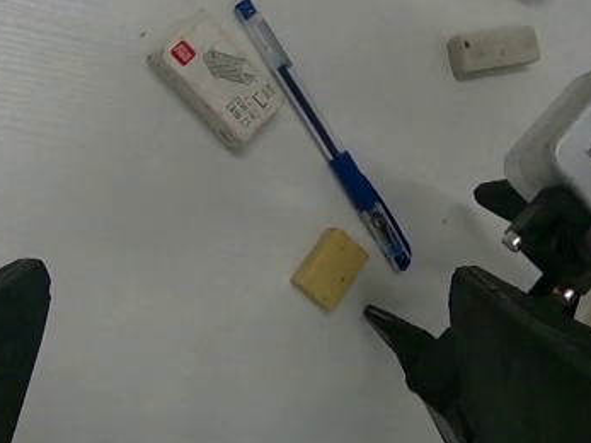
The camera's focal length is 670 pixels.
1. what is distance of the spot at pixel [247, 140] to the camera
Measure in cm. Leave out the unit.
28.8
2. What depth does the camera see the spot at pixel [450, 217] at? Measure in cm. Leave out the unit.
35.0
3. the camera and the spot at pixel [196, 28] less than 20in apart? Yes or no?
yes
